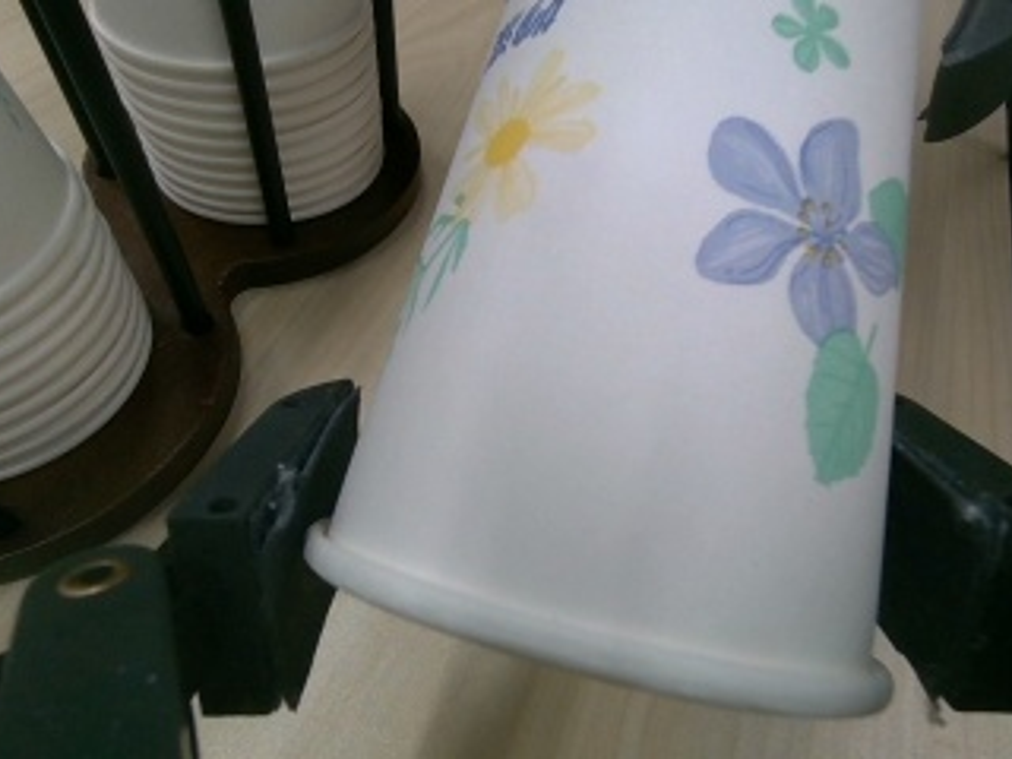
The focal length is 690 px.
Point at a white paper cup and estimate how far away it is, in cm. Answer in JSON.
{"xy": [640, 365], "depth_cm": 5.3}
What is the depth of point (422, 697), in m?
0.146
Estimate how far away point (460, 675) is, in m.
0.149
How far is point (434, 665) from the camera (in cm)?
15.0
